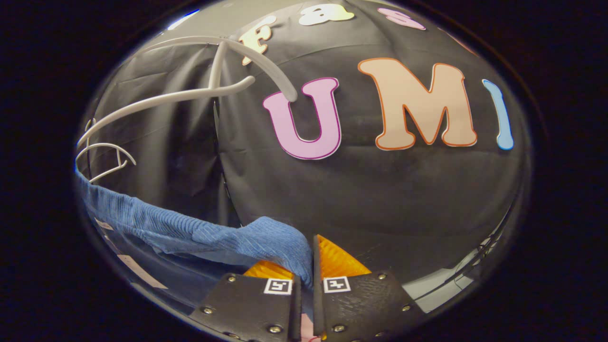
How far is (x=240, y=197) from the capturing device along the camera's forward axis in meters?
0.738

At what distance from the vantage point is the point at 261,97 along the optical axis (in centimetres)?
50.1

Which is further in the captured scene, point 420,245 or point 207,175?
point 207,175

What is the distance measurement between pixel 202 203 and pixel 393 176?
0.795 m

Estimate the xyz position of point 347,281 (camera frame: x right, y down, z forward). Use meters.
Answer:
(0.023, 0.067, 0.061)

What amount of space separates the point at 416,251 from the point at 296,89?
0.819 metres

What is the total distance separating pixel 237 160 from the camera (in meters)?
0.674

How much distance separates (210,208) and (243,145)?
0.395 m

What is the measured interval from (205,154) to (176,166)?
0.175 metres

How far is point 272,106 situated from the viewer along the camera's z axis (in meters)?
0.490

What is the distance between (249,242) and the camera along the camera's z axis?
3.89 inches

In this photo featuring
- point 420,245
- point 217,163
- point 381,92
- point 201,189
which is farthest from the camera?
point 217,163

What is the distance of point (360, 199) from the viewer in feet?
1.513

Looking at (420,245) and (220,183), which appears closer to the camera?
(420,245)

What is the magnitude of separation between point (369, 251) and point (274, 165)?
1.830ft

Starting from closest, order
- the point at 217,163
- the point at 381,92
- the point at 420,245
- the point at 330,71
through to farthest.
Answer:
the point at 381,92 < the point at 330,71 < the point at 420,245 < the point at 217,163

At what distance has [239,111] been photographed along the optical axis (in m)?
0.578

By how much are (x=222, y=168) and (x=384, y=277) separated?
0.833 meters

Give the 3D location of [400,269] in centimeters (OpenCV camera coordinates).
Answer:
(44.5, 50.6, 47.0)

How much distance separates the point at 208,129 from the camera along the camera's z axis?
2.014 ft

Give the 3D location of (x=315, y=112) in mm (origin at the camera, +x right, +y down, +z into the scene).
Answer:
(29, -216, 425)

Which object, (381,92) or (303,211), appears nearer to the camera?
(381,92)

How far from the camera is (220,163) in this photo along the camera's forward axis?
706 mm
